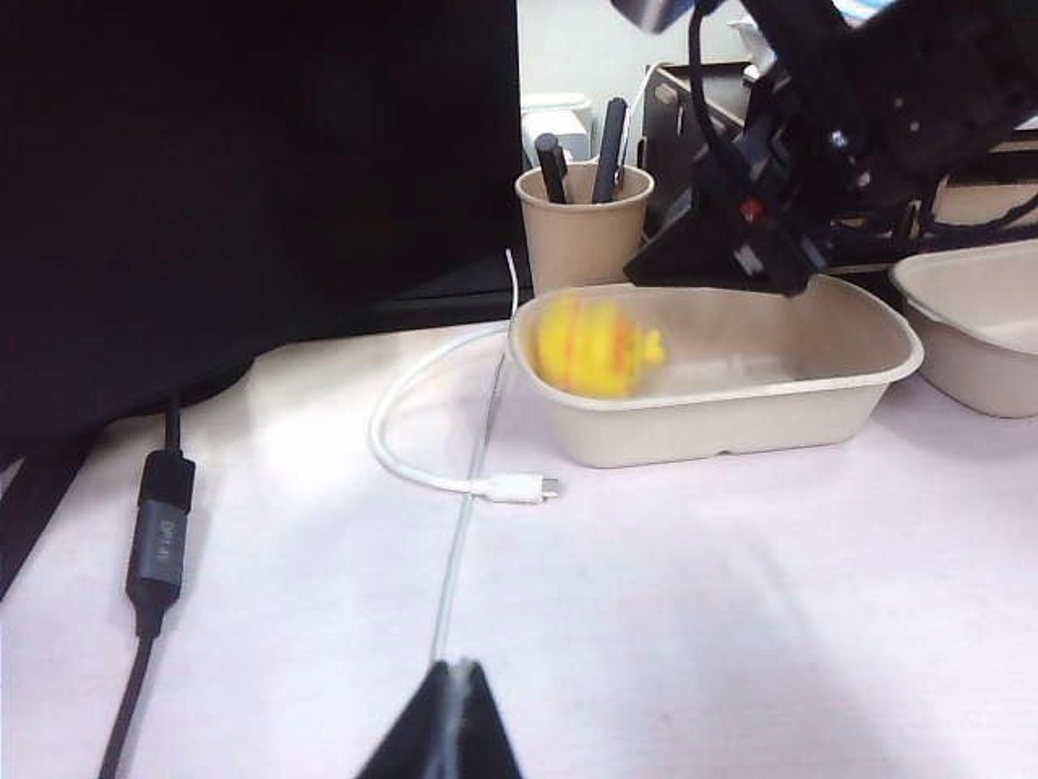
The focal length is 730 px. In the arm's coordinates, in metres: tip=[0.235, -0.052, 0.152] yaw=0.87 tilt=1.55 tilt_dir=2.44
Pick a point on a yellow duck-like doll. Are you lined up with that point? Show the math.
Yellow duck-like doll: pixel (596, 344)
Where the gripper would land if lowered vertically: below the image
Gap right in the image ≈ 0.037 m
Gap up in the image ≈ 0.264 m
Image right, in the arm's axes = (cos(yaw), sin(yaw)) = (cos(0.87), sin(0.87)) = (0.645, 0.764)
Image up, in the arm's axes = (-sin(yaw), cos(yaw)) = (-0.764, 0.645)
Move = gap right * image right + gap up * image up = 0.037 * (0.645, 0.764) + 0.264 * (-0.764, 0.645) = (-0.178, 0.199) m
New position = tip + move = (0.235, -0.052) + (-0.178, 0.199) = (0.057, 0.147) m
Length of the move = sqrt((-0.178)^2 + 0.199^2) = 0.267 m
Lined up (within 0.02 m)? 0.267 >= 0.02, so no
